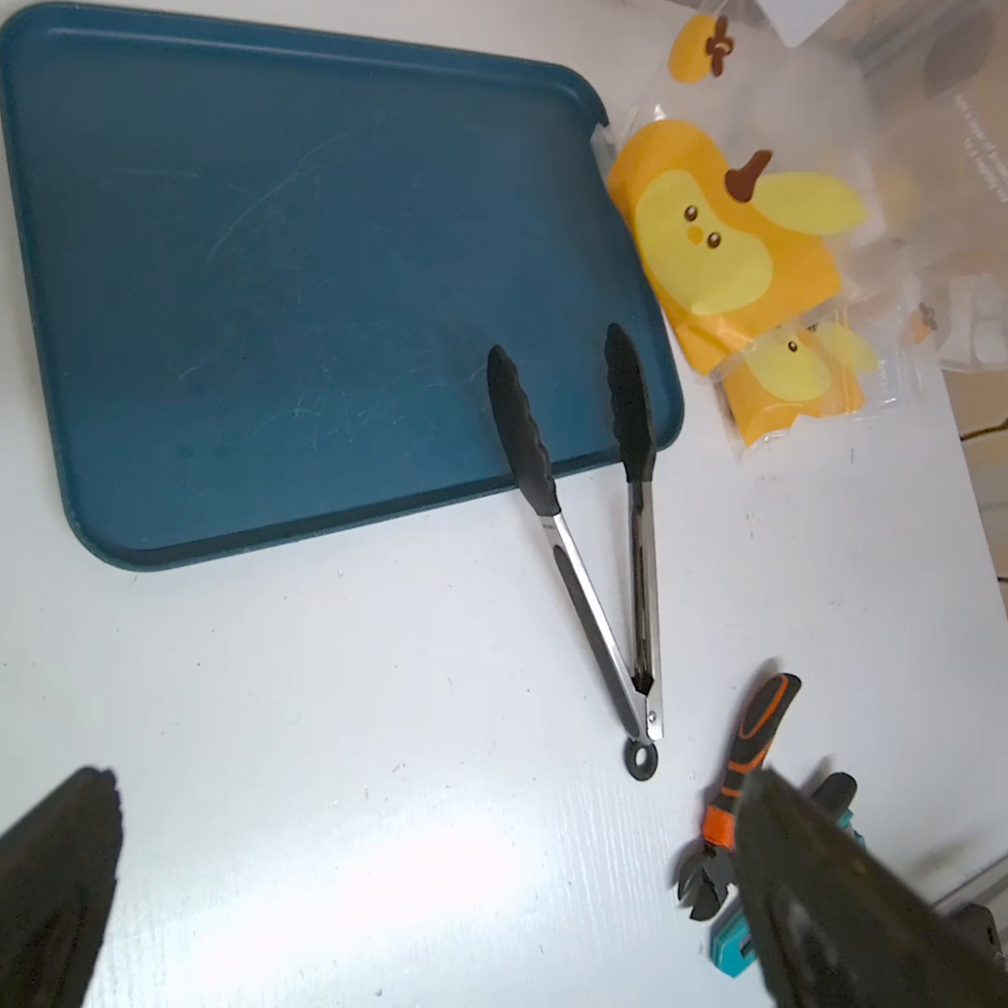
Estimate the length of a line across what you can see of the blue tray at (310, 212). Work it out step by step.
True span ≈ 27.2 cm
Edge pixels: (302, 31), (383, 517)
Span in pixels = √((383 − 302)² + (517 − 31)²) = 493 px
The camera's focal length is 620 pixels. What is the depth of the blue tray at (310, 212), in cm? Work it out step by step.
Depth = focal length × true span / span in pixels = 620 × 27.2 / 493 = 34.2 cm
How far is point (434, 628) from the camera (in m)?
0.338
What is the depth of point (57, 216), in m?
0.296
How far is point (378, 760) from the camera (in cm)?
31.2
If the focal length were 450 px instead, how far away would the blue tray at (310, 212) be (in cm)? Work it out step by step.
Depth = focal length × true span / span in pixels = 450 × 27.2 / 493 = 24.8 cm
